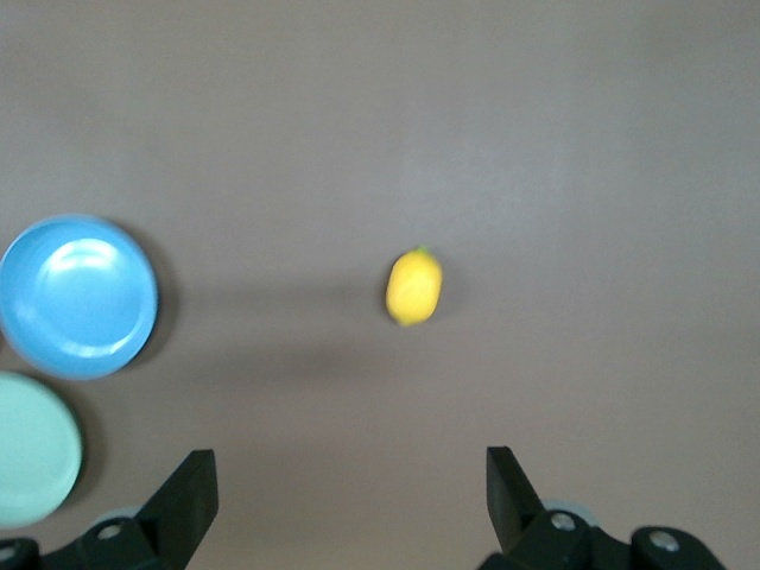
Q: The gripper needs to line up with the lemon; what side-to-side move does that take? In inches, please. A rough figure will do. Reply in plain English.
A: Something like 2 inches right.
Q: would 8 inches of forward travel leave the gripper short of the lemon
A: yes
